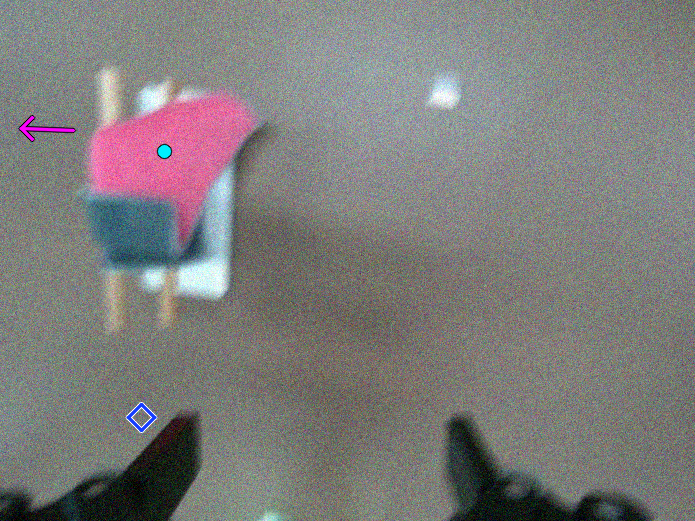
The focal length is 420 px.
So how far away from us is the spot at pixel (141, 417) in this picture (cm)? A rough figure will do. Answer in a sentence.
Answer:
The camera is separated from the spot at pixel (141, 417) by 60 centimeters.
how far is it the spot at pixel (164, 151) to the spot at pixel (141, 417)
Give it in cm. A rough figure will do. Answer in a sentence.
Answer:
The spot at pixel (164, 151) and the spot at pixel (141, 417) sit about 41 centimeters from each other.
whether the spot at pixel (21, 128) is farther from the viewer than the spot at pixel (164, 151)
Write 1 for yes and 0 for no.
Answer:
1
